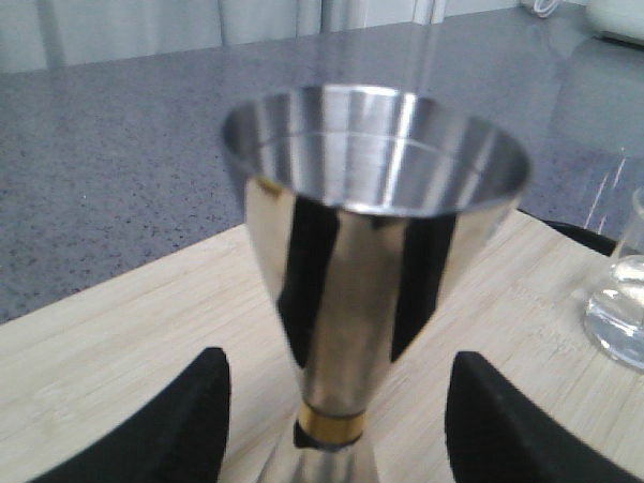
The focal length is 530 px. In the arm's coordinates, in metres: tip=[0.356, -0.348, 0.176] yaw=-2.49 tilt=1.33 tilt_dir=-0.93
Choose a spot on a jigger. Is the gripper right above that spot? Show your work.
Jigger: pixel (377, 187)
Going straight down, the gripper lands at: (332, 456)
Offset right in the image ~ 0.003 m
Offset up in the image ~ 0.012 m
Image right, in the arm's axes = (cos(yaw), sin(yaw)) = (cos(-2.49), sin(-2.49)) = (-0.795, -0.606)
Image up, in the arm's axes = (-sin(yaw), cos(yaw)) = (0.606, -0.795)
Move = offset right * image right + offset up * image up = 0.003 * (-0.795, -0.606) + 0.012 * (0.606, -0.795) = (0.005, -0.011) m
New position = tip + move = (0.356, -0.348) + (0.005, -0.011) = (0.361, -0.359) m
Distance to move = sqrt(0.005**2 + (-0.011)**2) = 0.012 m
Lined up (within 0.02 m)? 0.012 < 0.02, so yes
